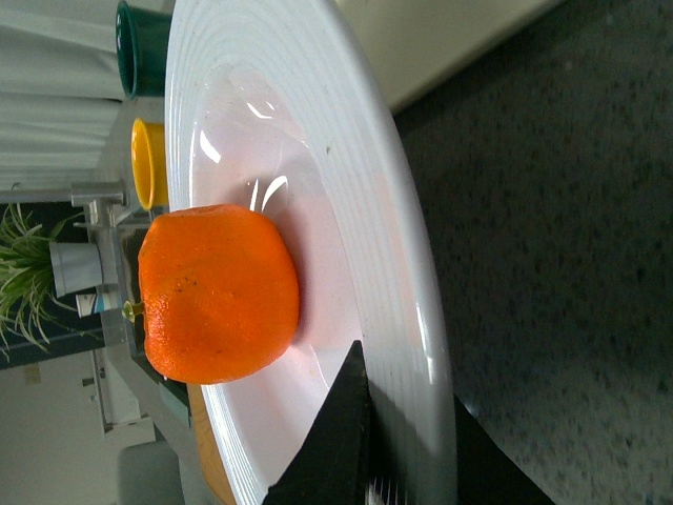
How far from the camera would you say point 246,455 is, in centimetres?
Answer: I'd estimate 20.2 centimetres.
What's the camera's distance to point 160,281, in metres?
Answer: I'd say 0.146 metres.
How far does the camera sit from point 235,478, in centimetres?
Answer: Its depth is about 21.2 centimetres.
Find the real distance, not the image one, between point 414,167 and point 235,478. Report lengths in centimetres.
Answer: About 17.7 centimetres, straight-line.
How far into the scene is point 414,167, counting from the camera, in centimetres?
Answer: I'd estimate 18.4 centimetres.
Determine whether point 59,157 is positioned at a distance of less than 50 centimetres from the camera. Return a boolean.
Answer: false
